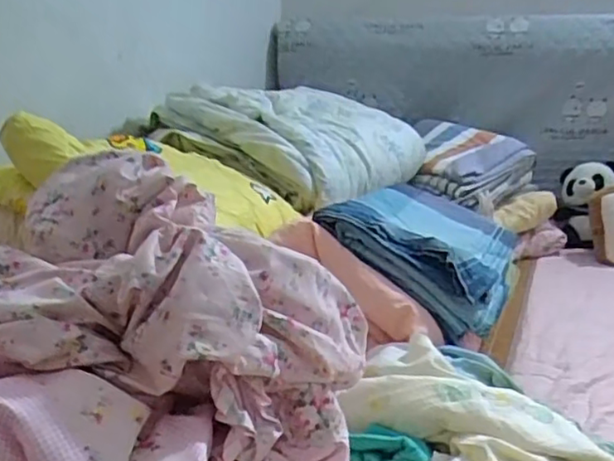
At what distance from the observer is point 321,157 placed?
1.18 m

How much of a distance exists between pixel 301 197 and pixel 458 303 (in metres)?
0.37

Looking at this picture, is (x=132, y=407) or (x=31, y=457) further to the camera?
(x=132, y=407)

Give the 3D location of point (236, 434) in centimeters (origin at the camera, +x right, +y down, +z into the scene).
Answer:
(-5.4, 15.6, 48.5)

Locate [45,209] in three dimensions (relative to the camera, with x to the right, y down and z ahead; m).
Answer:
(-0.231, -0.019, 0.562)

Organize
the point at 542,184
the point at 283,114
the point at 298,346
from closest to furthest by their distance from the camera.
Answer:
the point at 298,346 < the point at 283,114 < the point at 542,184

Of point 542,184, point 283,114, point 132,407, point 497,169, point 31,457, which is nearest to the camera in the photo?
point 31,457

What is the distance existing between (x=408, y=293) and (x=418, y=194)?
37.0cm

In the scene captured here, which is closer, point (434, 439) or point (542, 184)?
point (434, 439)

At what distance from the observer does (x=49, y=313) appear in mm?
462

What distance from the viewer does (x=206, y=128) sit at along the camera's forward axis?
4.011 feet

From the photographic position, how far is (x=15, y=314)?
45.4cm

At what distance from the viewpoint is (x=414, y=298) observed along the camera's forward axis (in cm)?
87.8

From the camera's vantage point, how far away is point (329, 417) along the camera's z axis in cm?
53.9

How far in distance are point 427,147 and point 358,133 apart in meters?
0.35

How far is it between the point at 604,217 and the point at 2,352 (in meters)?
1.43

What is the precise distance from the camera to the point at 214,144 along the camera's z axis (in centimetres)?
117.1

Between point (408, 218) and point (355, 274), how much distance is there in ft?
0.78

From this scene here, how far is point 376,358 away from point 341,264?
14.9 cm

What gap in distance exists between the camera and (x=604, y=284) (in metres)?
1.43

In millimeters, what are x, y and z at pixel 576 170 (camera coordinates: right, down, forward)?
(711, -159, 1680)

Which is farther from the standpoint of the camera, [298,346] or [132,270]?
[298,346]

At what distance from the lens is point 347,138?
4.246 ft
